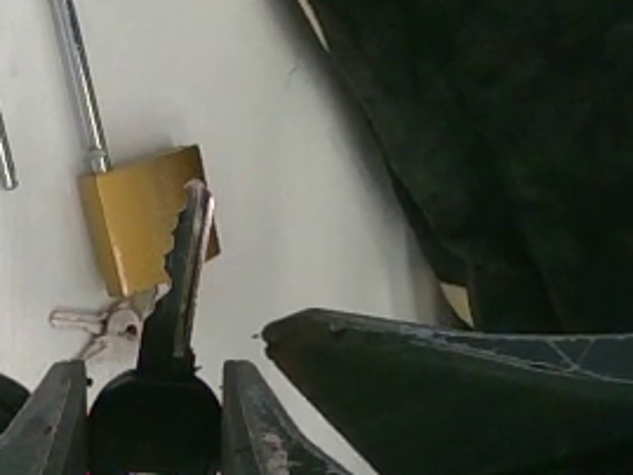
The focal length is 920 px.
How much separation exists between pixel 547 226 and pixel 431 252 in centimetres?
7.9

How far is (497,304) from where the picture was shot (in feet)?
1.556

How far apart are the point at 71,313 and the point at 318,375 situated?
6.19 inches

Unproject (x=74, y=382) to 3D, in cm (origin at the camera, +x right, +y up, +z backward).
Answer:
(-3.5, -2.1, -13.0)

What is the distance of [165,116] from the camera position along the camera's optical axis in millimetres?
357

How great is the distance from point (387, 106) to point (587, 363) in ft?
0.814

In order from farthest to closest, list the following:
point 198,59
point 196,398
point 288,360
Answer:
point 198,59, point 288,360, point 196,398

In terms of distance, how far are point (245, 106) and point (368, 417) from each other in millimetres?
233

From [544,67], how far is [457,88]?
0.117 ft

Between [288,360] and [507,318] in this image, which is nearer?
[288,360]

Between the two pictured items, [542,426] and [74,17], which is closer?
[542,426]

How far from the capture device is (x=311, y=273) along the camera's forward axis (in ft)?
1.451

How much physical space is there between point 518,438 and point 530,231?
0.258 meters

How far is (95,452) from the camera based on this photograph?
0.478 feet

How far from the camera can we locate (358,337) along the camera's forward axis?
0.577ft

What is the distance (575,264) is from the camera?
446 millimetres

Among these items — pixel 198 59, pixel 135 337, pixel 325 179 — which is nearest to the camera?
pixel 135 337

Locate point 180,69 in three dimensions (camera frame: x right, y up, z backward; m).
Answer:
(-0.055, 0.067, -0.364)

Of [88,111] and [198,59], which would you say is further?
[198,59]

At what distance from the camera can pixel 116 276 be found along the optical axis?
0.319 m

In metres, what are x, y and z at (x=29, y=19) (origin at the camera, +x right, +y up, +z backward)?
(-0.097, 0.074, -0.301)

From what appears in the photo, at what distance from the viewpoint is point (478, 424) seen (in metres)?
0.192

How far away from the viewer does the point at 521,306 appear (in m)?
0.470
